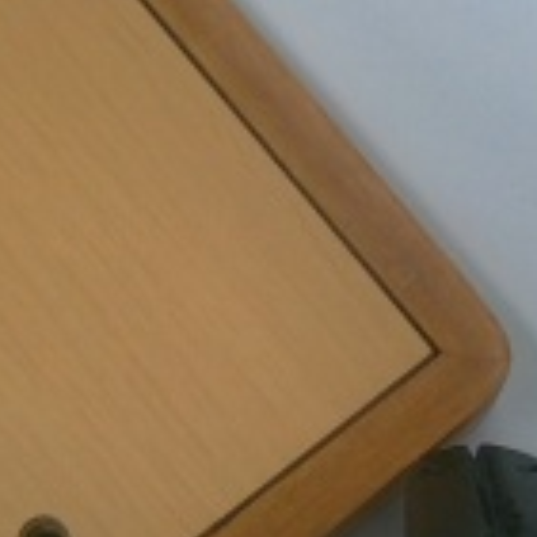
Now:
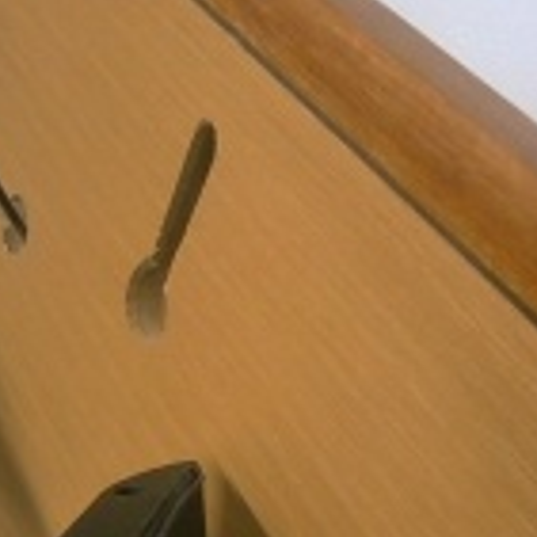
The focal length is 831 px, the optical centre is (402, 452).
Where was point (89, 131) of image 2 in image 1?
out of view
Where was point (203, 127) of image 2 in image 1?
out of view
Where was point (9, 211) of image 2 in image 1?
out of view
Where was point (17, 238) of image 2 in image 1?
out of view
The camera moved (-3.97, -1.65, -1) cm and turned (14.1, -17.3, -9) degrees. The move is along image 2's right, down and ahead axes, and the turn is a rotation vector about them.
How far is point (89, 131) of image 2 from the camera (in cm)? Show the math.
Same point in image 1: out of view, so can't triangulate
Estimated depth ≈ 12.0 cm
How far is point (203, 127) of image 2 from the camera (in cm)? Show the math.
Same point in image 1: out of view, so can't triangulate
Estimated depth ≈ 9.5 cm
